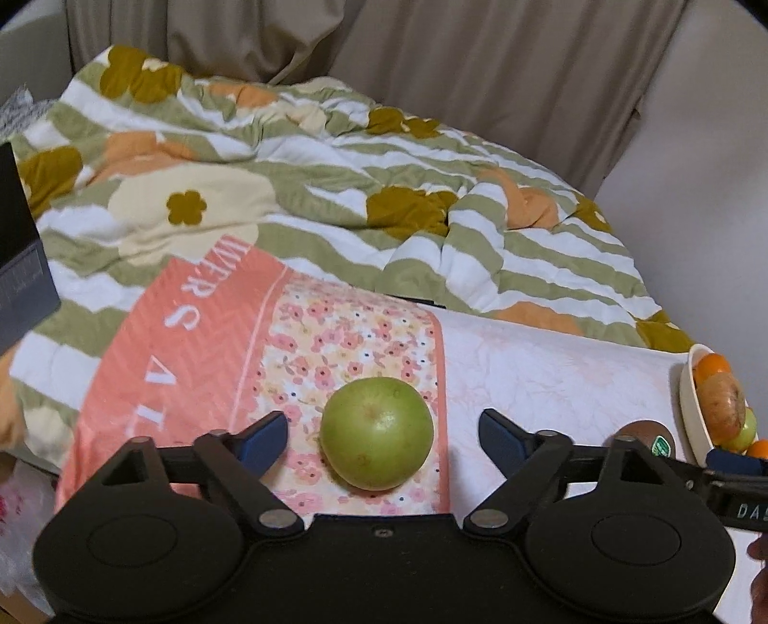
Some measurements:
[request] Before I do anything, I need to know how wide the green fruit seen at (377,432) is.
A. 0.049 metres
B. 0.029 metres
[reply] A
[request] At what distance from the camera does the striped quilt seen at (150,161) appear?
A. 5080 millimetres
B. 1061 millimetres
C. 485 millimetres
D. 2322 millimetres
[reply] C
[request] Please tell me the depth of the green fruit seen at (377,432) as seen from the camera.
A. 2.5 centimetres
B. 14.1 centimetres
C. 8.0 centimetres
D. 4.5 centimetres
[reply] B
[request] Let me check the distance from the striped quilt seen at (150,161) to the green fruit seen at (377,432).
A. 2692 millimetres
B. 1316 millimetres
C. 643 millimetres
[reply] C
